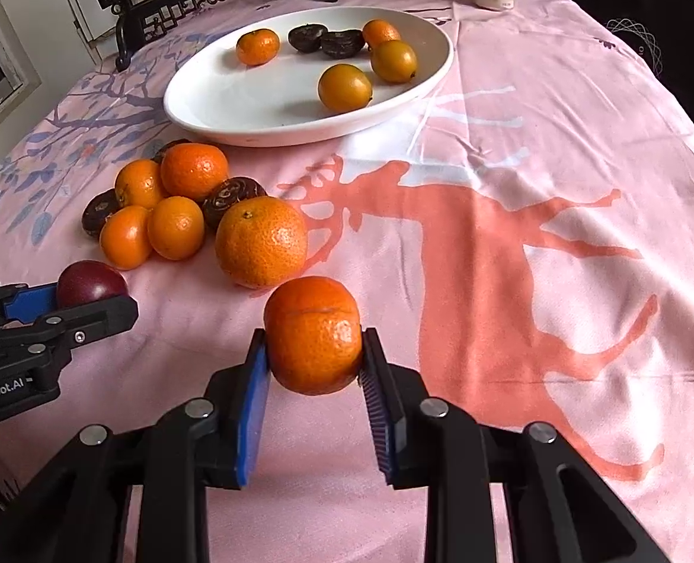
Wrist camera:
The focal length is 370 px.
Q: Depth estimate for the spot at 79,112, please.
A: It's about 38.7cm away.
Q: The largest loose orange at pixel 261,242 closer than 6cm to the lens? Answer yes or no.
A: no
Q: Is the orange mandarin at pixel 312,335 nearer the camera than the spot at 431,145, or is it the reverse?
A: The orange mandarin at pixel 312,335, by the look of it.
